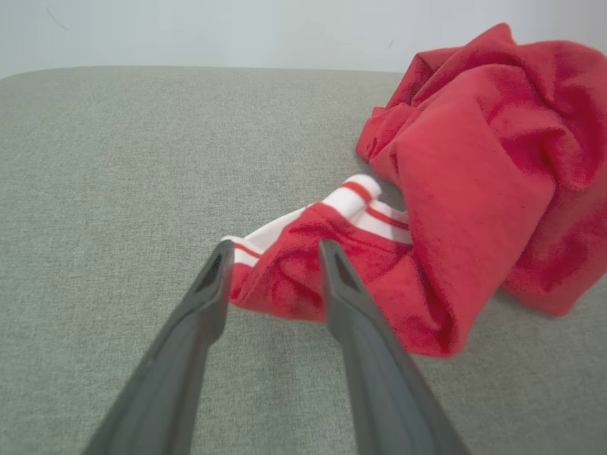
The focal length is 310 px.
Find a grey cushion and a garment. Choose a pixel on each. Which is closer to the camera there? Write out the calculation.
Grey cushion: pixel (57, 203), depth ≈ 19.6 cm
Garment: pixel (507, 138), depth ≈ 13.3 cm
Compare the depths: 13.3 < 19.6
Answer: garment
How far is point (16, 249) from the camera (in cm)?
17.2
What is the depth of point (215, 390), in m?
0.14
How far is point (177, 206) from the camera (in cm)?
19.8
